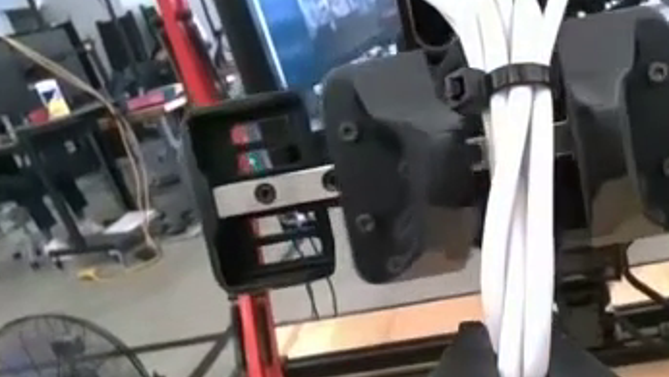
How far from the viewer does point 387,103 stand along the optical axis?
16.7 cm

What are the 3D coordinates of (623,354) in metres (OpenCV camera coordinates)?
(0.258, 0.149, 0.519)

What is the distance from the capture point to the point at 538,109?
9.4 cm

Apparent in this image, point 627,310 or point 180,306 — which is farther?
point 180,306

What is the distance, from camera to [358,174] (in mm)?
167

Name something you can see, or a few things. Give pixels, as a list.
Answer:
- tie (519, 82)
- cable (519, 173)

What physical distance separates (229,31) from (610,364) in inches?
23.45

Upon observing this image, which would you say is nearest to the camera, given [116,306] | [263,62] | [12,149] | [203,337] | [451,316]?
[451,316]

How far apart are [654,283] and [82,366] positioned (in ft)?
6.280

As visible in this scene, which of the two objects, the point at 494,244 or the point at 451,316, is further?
the point at 451,316

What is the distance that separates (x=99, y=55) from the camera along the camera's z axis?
4.958 metres

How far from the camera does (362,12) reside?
115.3 centimetres

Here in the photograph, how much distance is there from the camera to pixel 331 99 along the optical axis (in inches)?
6.69

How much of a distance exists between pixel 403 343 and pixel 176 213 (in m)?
4.376

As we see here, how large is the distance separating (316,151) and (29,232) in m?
5.498

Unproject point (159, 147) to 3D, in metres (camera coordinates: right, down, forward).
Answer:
(-1.255, -0.287, 4.952)

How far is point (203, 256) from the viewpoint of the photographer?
4.068 m

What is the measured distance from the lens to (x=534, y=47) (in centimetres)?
9.7
